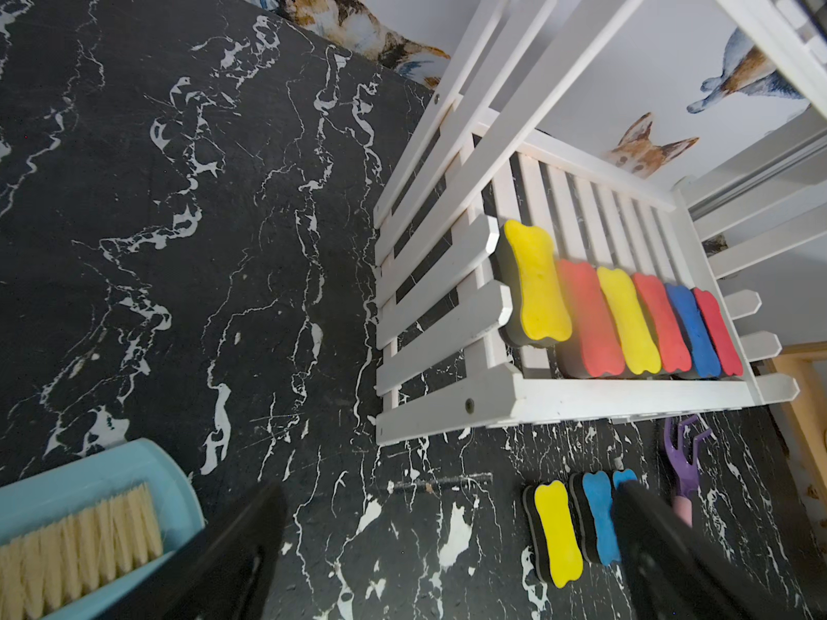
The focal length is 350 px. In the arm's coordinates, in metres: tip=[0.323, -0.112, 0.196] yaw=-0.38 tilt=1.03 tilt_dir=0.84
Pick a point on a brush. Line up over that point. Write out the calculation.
Brush: at (53, 564)
Where the gripper would land: (317, 492)
Offset right in the picture ≈ -0.120 m
Offset up in the picture ≈ -0.029 m
Picture right, in the arm's axes = (cos(yaw), sin(yaw)) = (cos(-0.38), sin(-0.38)) = (0.929, -0.371)
Picture up, in the arm's axes = (-sin(yaw), cos(yaw)) = (0.371, 0.929)
Move = offset right · picture right + offset up · picture up = -0.120 · (0.929, -0.371) + (-0.029) · (0.371, 0.929) = (-0.122, 0.018) m
New position = tip + move = (0.323, -0.112) + (-0.122, 0.018) = (0.201, -0.094) m
Distance to move = √((-0.122)² + 0.018²) = 0.123 m
Already lined up (within 0.02 m)? 0.123 ≥ 0.02, so no
